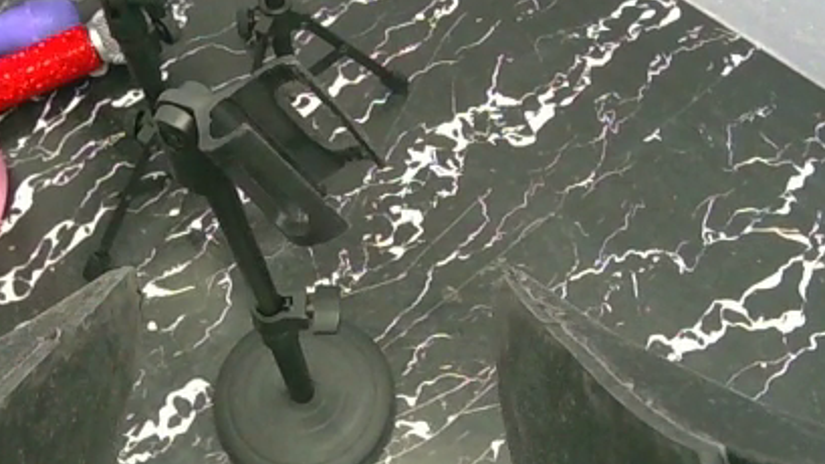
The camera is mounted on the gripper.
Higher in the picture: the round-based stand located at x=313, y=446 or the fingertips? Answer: the fingertips
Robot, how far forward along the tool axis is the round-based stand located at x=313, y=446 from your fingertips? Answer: 10.6 centimetres
